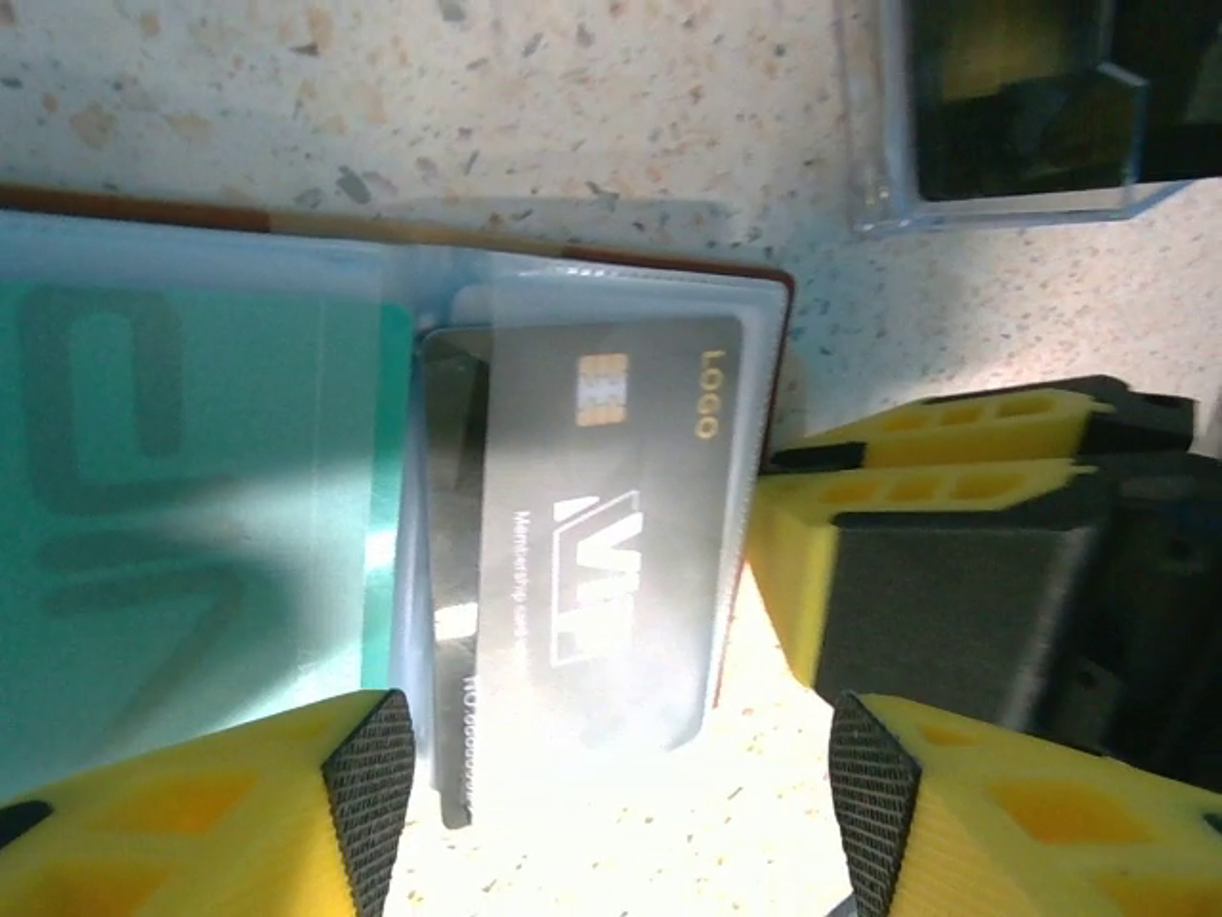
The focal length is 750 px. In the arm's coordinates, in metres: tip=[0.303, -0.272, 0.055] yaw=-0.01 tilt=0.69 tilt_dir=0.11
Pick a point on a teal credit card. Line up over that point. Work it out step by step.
Teal credit card: pixel (201, 444)
Going straight down, the gripper lands at: (495, 618)
Gap right in the image ≈ -0.033 m
Gap up in the image ≈ 0.037 m
Image right, in the arm's axes = (cos(yaw), sin(yaw)) = (cos(-0.01), sin(-0.01)) = (1.000, -0.010)
Image up, in the arm's axes = (-sin(yaw), cos(yaw)) = (0.010, 1.000)
Move = gap right × image right + gap up × image up = -0.033 × (1.000, -0.010) + 0.037 × (0.010, 1.000) = (-0.033, 0.037) m
Goal = tip + move = (0.303, -0.272) + (-0.033, 0.037) = (0.270, -0.235) m
Distance to move = √((-0.033)² + 0.037²) = 0.050 m
Already lined up (within 0.02 m)? 0.050 ≥ 0.02, so no
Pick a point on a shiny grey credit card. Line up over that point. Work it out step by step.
Shiny grey credit card: pixel (579, 438)
Going straight down, the gripper lands at: (495, 618)
Gap right in the image ≈ 0.017 m
Gap up in the image ≈ 0.027 m
Image right, in the arm's axes = (cos(yaw), sin(yaw)) = (cos(-0.01), sin(-0.01)) = (1.000, -0.010)
Image up, in the arm's axes = (-sin(yaw), cos(yaw)) = (0.010, 1.000)
Move = gap right × image right + gap up × image up = 0.017 × (1.000, -0.010) + 0.027 × (0.010, 1.000) = (0.017, 0.027) m
Goal = tip + move = (0.303, -0.272) + (0.017, 0.027) = (0.320, -0.245) m
Distance to move = √(0.017² + 0.027²) = 0.032 m
Already lined up (within 0.02 m)? 0.032 ≥ 0.02, so no
